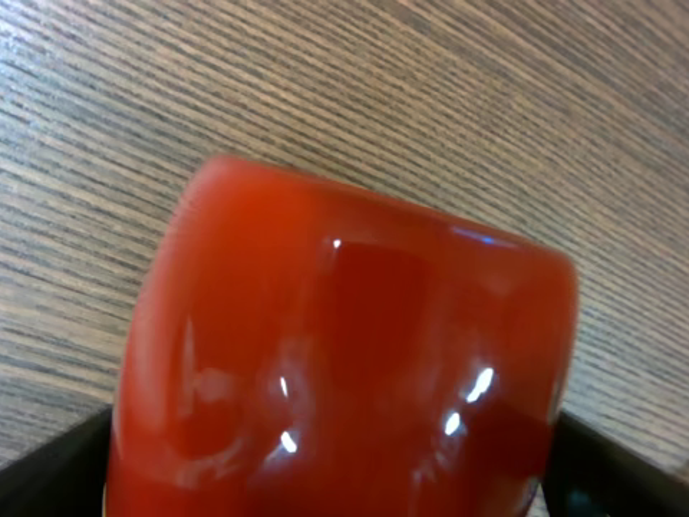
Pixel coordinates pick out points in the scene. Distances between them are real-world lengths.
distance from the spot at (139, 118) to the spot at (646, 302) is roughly 14 cm
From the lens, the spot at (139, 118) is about 9 cm away.
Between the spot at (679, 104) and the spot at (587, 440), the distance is 10 cm.
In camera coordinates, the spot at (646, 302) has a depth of 14 cm.
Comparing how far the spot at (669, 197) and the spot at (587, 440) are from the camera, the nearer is the spot at (587, 440).
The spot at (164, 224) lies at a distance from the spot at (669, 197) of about 14 cm.
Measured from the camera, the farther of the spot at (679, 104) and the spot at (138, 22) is the spot at (679, 104).
